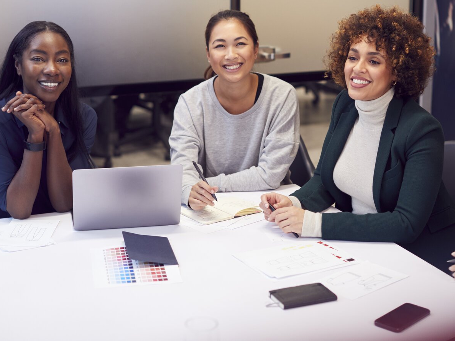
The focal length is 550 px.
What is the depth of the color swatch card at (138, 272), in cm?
146.4
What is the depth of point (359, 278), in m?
1.421
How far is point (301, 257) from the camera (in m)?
1.541
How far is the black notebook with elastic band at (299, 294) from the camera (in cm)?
131.6
